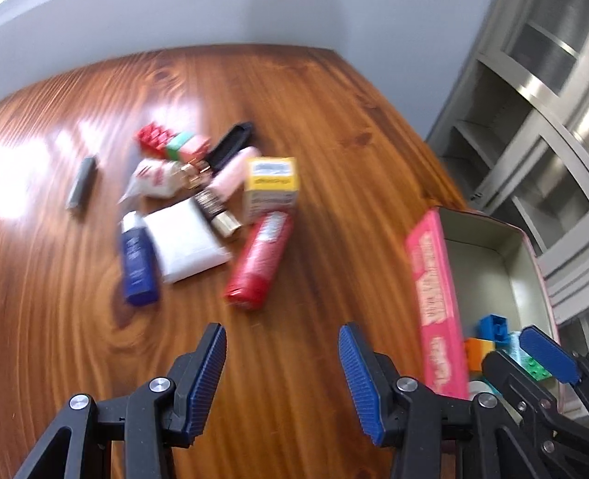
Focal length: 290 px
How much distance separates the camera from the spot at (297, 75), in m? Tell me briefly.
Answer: Maybe 0.509 m.
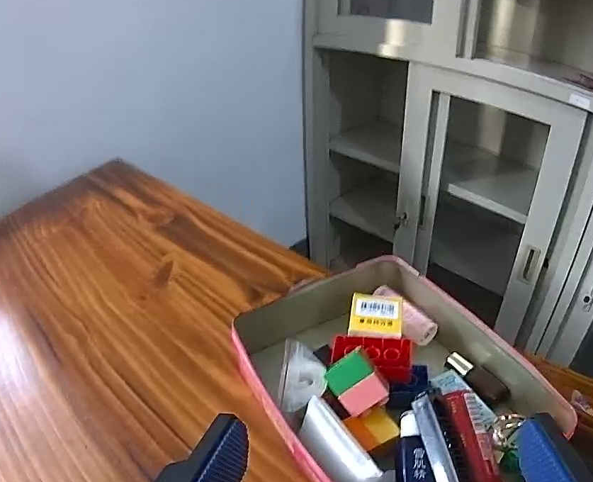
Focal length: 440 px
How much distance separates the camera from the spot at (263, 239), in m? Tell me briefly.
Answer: Maybe 0.562 m.
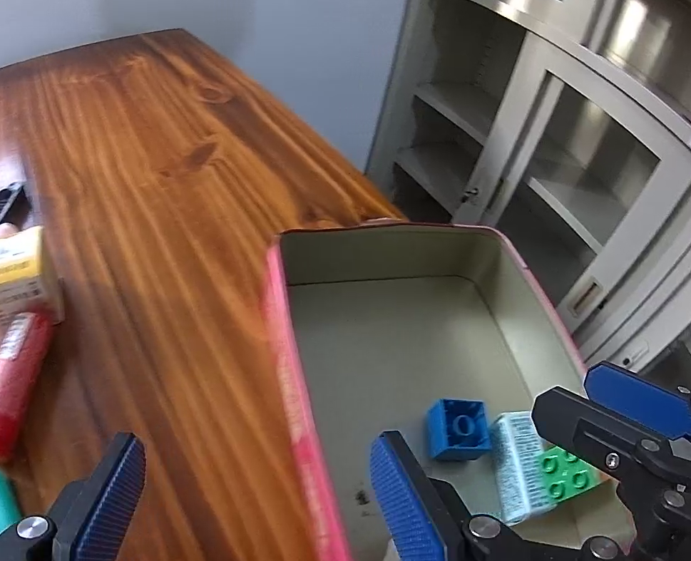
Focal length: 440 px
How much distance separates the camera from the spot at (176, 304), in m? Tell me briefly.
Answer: Maybe 0.273 m.
